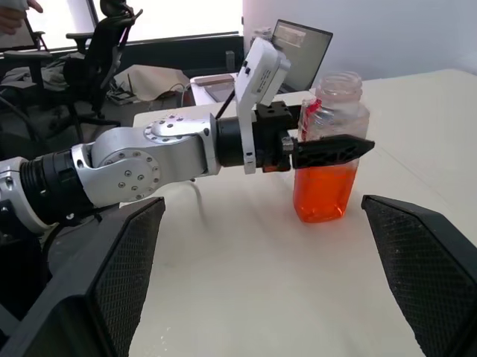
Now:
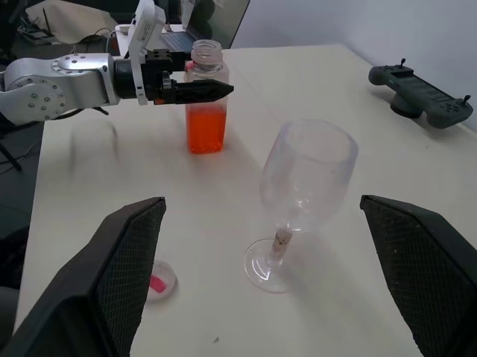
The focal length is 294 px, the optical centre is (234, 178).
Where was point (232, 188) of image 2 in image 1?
[375, 283]
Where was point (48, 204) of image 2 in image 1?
hidden
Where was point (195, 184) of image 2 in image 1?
[318, 276]
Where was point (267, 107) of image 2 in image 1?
[389, 154]
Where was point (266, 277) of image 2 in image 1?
out of view
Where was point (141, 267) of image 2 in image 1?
on the gripper
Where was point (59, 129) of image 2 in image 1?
hidden
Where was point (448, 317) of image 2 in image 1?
on the gripper
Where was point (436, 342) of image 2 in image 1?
on the gripper
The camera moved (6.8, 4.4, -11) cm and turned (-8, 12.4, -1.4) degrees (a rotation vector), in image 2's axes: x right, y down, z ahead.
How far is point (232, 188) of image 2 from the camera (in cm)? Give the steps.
Match in image 1: (375, 283)
Lens distortion: small
Corrected for the turn = (375, 283) rotated by (8, -12.4, 1.4) degrees = (298, 235)
Disparity in x = 298 - 232 = 66 px
Pixels from centre = 298 - 234 = 64 px
Depth = (focal length × move right - pixels from centre × move ahead) / disparity = (294 × 6.8 - 64 × (-11)) / 66 = (1999.2 - (-704)) / 66 = 2703.2 / 66 = 41.0 cm
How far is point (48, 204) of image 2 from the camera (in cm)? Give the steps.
Match in image 1: hidden, so can't triangulate
Estimated depth ≈ 35.2 cm
